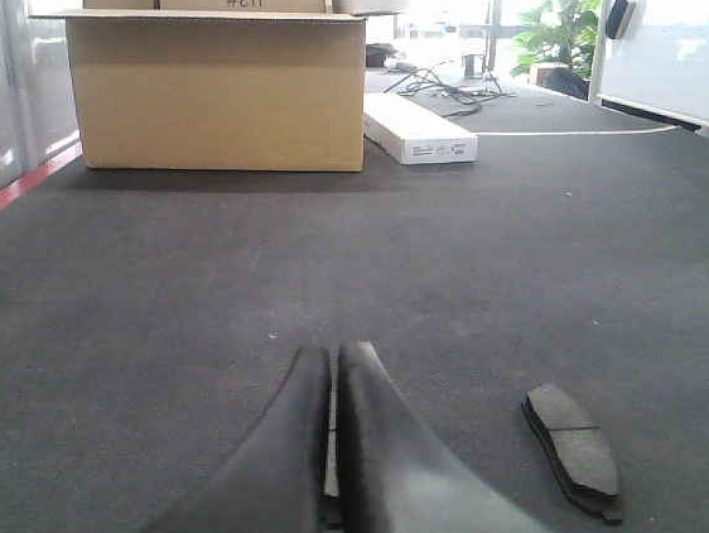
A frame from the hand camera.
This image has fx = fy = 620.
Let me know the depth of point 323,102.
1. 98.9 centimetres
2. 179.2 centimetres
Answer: 1.
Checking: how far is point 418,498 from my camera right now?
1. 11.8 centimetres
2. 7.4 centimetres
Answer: 2.
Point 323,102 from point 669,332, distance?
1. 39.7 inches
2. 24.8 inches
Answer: 2.
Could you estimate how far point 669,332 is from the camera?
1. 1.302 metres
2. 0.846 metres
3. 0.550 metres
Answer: 3.
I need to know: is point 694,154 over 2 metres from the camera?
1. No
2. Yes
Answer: 1.
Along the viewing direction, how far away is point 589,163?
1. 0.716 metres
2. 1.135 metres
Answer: 2.
